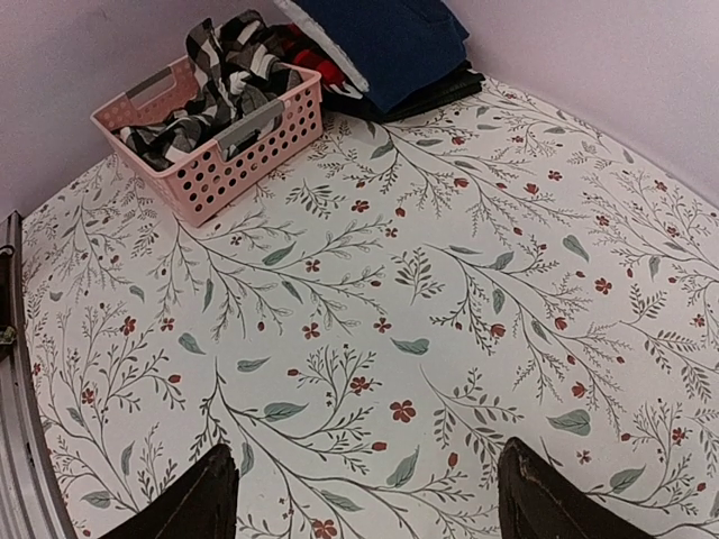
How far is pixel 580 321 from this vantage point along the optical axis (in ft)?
0.881

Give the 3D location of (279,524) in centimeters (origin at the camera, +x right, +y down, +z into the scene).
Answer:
(-5.3, 16.6, 20.5)

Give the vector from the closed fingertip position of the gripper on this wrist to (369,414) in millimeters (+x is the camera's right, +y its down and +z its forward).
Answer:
(4, 48, 153)

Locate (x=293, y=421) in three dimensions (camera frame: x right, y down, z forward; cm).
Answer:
(-4.7, 10.7, 24.8)

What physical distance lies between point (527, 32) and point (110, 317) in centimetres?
61.3

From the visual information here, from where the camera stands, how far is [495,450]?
0.222 metres

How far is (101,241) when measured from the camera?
0.381m

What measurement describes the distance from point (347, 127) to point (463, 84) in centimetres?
16.4

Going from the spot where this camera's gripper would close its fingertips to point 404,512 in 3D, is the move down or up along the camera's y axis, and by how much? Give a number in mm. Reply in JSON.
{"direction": "down", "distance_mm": 101}

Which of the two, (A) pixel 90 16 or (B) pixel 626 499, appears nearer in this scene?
(B) pixel 626 499

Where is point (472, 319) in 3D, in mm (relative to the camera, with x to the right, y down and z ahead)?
(84, 40, 281)

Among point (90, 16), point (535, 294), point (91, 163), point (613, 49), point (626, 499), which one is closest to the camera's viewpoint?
point (626, 499)

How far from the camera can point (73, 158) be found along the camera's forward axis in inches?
19.43

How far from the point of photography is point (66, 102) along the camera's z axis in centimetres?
43.6

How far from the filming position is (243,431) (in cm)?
24.6

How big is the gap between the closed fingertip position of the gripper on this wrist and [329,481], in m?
0.156

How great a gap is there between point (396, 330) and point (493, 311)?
0.078m

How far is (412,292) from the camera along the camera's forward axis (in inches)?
11.88

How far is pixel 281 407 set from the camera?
0.255 metres

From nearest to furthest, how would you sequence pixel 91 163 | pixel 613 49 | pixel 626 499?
pixel 626 499
pixel 613 49
pixel 91 163

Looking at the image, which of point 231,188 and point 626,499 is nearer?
point 626,499

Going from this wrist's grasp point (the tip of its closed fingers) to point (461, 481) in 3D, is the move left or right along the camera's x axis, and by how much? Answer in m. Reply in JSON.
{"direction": "right", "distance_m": 0.062}

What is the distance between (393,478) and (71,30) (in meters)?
0.678

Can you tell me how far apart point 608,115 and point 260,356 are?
50.2 centimetres

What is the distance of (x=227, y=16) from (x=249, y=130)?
37.5cm

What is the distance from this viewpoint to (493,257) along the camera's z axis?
1.030 ft

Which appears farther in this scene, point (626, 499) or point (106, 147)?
point (106, 147)
